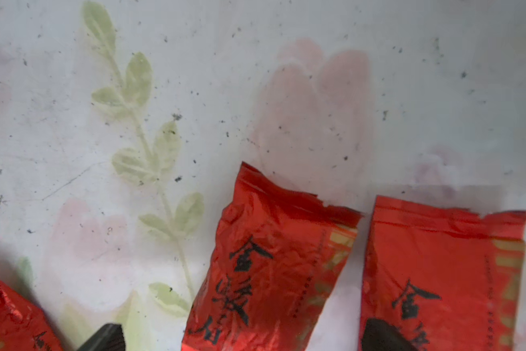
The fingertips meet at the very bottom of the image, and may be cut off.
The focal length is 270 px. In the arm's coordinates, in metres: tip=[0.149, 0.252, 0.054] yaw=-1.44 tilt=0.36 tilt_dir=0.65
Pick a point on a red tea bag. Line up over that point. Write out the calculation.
Red tea bag: pixel (264, 280)
Where the gripper would land: (249, 307)
Gap right in the picture ≈ 0.005 m
Gap up in the picture ≈ 0.010 m
Picture right, in the arm's axes = (cos(yaw), sin(yaw)) = (cos(-1.44), sin(-1.44)) = (0.130, -0.991)
Picture up, in the arm's axes = (-sin(yaw), cos(yaw)) = (0.991, 0.130)
Move = gap right * picture right + gap up * picture up = 0.005 * (0.130, -0.991) + 0.010 * (0.991, 0.130) = (0.011, -0.004) m
Goal = tip + move = (0.149, 0.252) + (0.011, -0.004) = (0.160, 0.248) m
Distance to move = sqrt(0.011^2 + (-0.004)^2) = 0.012 m
Lined up already (within 0.02 m)? 0.012 < 0.02, so yes
